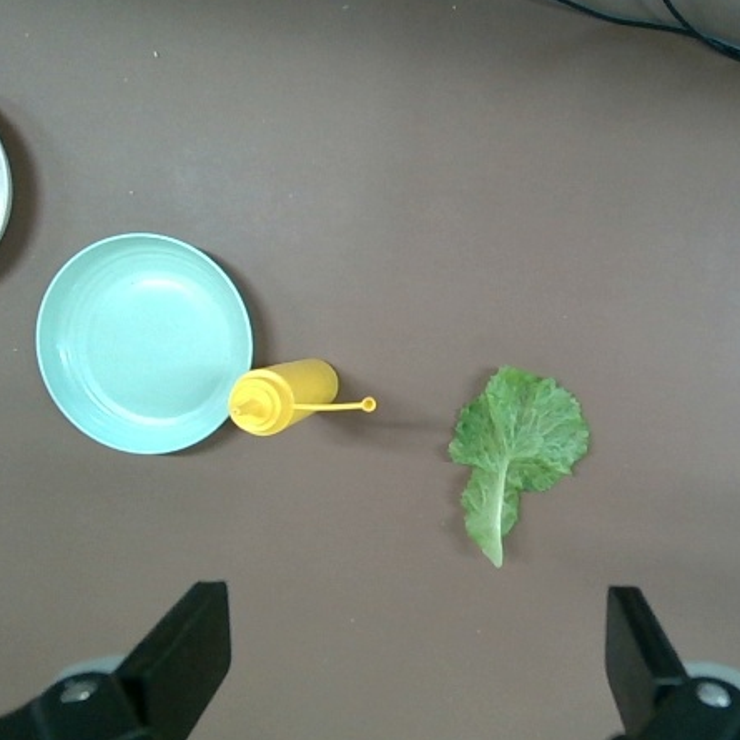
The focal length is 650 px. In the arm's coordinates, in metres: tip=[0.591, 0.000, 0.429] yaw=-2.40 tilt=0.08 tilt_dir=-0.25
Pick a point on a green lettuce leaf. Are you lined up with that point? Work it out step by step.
Green lettuce leaf: at (522, 431)
Where the gripper would land: (469, 407)
Offset right in the picture ≈ 0.048 m
Offset up in the picture ≈ -0.022 m
Picture right, in the arm's axes = (cos(yaw), sin(yaw)) = (cos(-2.40), sin(-2.40)) = (-0.737, -0.675)
Picture up, in the arm's axes = (-sin(yaw), cos(yaw)) = (0.675, -0.737)
Move = offset right · picture right + offset up · picture up = 0.048 · (-0.737, -0.675) + (-0.022) · (0.675, -0.737) = (-0.050, -0.016) m
Goal = tip + move = (0.591, 0.000) + (-0.050, -0.016) = (0.541, -0.016) m
Length of the move = √((-0.050)² + (-0.016)²) = 0.052 m
Lined up (within 0.02 m)? 0.052 ≥ 0.02, so no
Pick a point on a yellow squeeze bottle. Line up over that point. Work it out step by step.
Yellow squeeze bottle: at (271, 398)
Where the gripper would land: (469, 407)
Offset right in the picture ≈ -0.133 m
Offset up in the picture ≈ 0.025 m
Picture right, in the arm's axes = (cos(yaw), sin(yaw)) = (cos(-2.40), sin(-2.40)) = (-0.737, -0.675)
Picture up, in the arm's axes = (-sin(yaw), cos(yaw)) = (0.675, -0.737)
Move = offset right · picture right + offset up · picture up = -0.133 · (-0.737, -0.675) + 0.025 · (0.675, -0.737) = (0.115, 0.071) m
Goal = tip + move = (0.591, 0.000) + (0.115, 0.071) = (0.706, 0.071) m
Length of the move = √(0.115² + 0.071²) = 0.135 m
Already lined up (within 0.02 m)? 0.135 ≥ 0.02, so no
